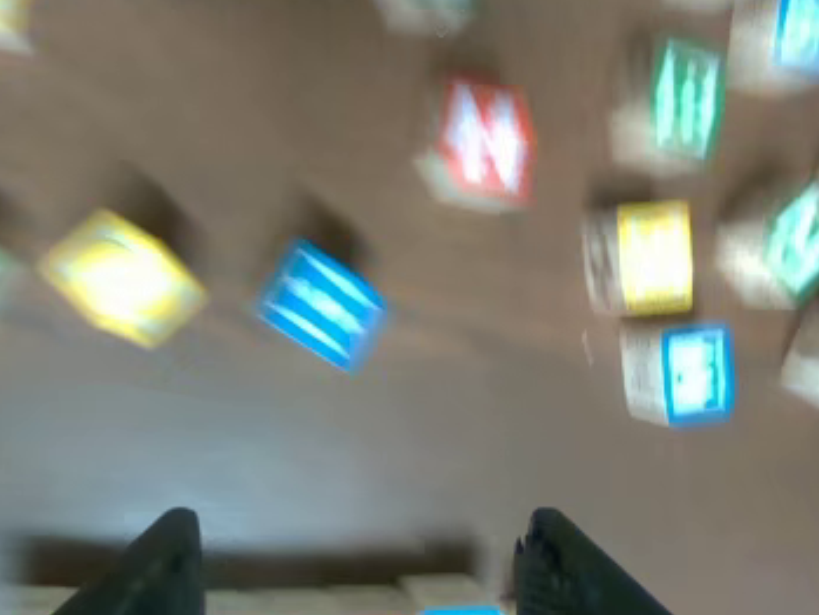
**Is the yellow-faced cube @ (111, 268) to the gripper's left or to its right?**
The answer is left.

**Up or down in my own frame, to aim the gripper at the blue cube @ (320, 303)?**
Move the gripper down.

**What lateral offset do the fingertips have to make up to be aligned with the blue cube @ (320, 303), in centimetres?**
Just about 1.2 cm left.

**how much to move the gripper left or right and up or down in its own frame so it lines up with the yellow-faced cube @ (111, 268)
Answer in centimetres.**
Go 8.3 cm left and 3.8 cm down.

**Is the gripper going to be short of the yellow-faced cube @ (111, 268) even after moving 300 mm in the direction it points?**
No.

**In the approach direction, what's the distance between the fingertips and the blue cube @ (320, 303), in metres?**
0.172 m in the pointing direction.

